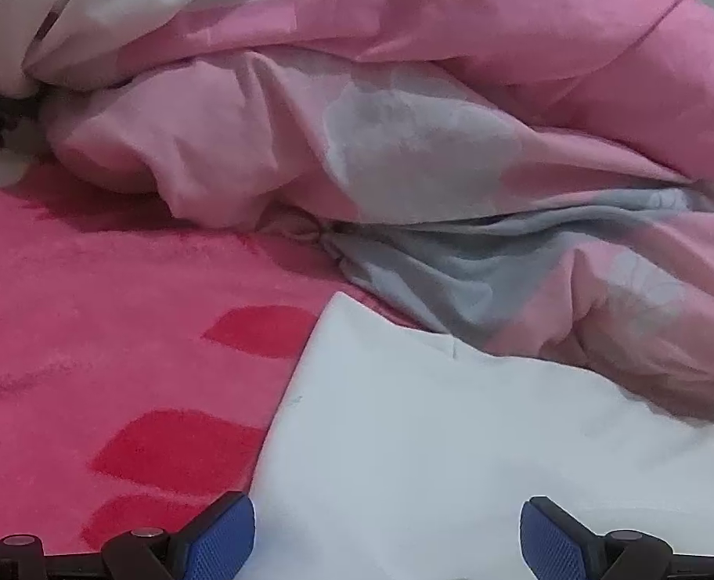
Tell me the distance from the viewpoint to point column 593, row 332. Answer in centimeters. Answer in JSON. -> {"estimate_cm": 31.4}
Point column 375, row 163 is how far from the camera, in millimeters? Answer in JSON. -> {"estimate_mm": 298}
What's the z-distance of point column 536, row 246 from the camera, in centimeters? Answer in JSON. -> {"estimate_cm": 31.6}
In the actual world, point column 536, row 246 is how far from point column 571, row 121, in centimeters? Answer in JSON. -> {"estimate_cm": 7.8}
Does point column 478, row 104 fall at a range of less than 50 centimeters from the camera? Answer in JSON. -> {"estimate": true}
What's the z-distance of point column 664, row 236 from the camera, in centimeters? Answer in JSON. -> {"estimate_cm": 30.2}
